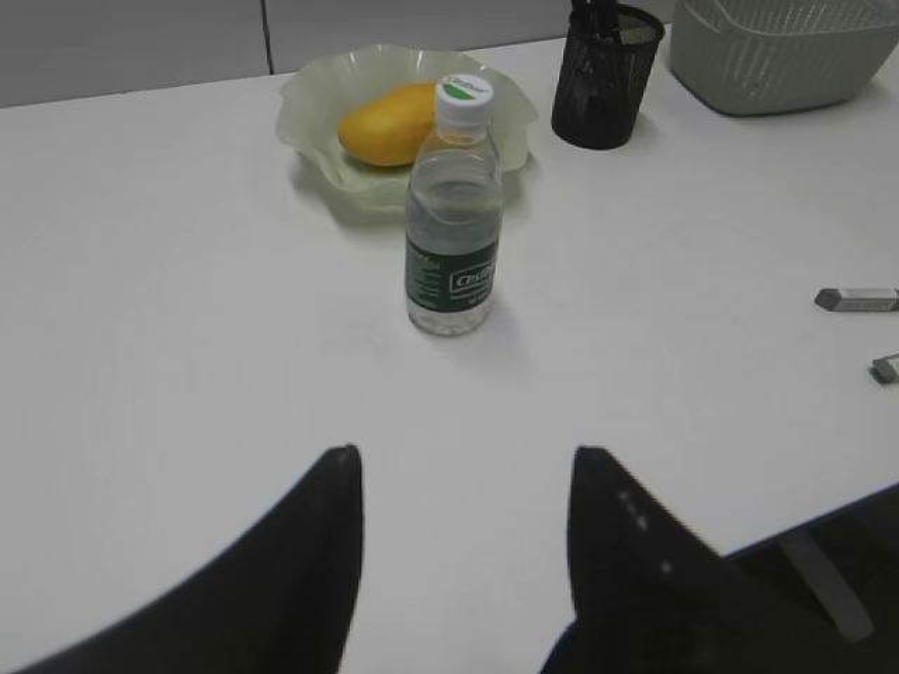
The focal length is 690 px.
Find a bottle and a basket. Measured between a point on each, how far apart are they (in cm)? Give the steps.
Bottle: pixel (454, 204), depth ≈ 37.8 cm
Basket: pixel (753, 56), depth ≈ 60.8 cm
Difference in the image plane ≈ 30.9 cm
Depth difference = 60.8 − 37.8 = 23.0 cm
Straight-line distance = √(difference in the image plane² + depth difference²) = √(30.9² + 23.0²) = 38.5 cm
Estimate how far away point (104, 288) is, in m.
0.467
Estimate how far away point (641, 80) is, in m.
0.594
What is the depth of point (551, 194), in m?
0.571
